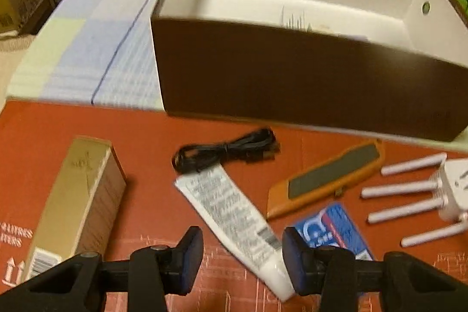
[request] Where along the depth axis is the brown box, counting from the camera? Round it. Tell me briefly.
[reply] About 11 inches from the camera.
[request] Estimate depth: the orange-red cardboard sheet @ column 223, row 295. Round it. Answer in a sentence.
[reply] It's about 9 inches away.
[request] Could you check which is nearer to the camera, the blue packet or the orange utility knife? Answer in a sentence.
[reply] The blue packet is the nearer one.
